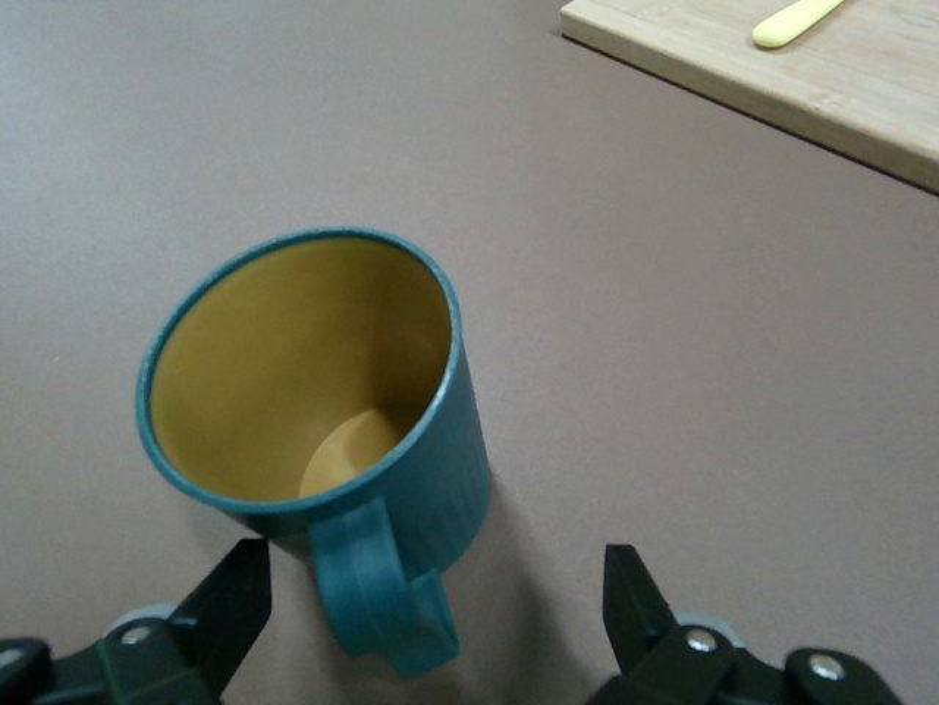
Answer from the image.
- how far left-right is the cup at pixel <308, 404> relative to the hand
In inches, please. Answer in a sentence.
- The arm's lateral step to align the jaws with the cup at pixel <308, 404> is 2.0 inches left.
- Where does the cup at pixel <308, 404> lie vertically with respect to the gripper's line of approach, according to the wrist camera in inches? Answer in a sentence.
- To bring the jaws onto the cup at pixel <308, 404> vertically in the wrist view, the gripper should travel 1.6 inches up.
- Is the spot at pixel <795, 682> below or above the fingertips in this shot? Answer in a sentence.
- The spot at pixel <795, 682> appears below the fingertips in the shot.
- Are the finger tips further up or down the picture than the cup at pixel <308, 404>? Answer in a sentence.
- The finger tips are further down in the picture.
